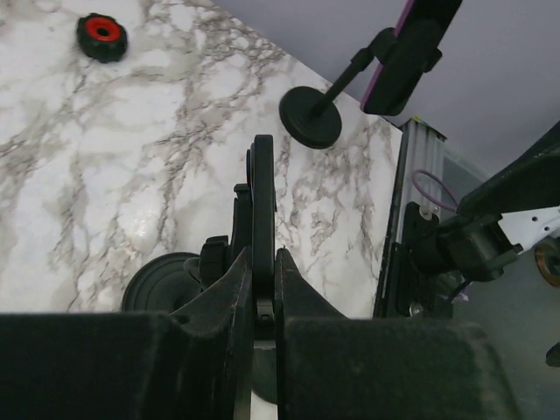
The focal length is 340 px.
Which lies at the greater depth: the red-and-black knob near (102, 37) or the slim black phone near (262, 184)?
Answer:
the red-and-black knob
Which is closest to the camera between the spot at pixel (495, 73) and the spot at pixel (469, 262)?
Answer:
the spot at pixel (469, 262)
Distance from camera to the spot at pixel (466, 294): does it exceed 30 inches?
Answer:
no
